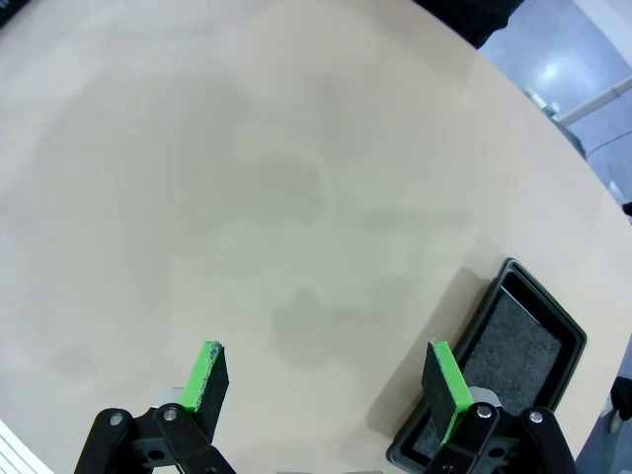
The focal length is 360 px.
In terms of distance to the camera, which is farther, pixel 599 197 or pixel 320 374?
pixel 599 197

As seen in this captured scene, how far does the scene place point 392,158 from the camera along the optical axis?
0.946 ft

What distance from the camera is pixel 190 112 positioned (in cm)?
26.7

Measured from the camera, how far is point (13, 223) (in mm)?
228

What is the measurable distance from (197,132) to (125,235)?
9.9cm

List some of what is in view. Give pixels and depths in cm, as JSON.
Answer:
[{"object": "shallow black tray", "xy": [513, 359], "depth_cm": 27.1}]

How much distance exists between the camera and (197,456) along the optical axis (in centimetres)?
7.2

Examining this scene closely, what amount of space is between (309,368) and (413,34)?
0.336 m

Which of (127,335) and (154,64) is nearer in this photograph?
(127,335)

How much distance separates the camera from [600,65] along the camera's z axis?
5.007ft

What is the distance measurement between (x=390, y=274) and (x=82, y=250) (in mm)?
246

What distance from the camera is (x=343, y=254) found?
270 mm

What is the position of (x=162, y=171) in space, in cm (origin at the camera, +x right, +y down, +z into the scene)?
(-12.2, -5.8, 25.7)

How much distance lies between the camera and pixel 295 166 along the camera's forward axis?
0.274m

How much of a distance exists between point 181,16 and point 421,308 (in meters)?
0.349

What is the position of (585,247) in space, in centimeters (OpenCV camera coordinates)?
(29.6, 0.3, 31.3)

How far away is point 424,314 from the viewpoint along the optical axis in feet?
0.896

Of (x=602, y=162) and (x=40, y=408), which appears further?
(x=602, y=162)
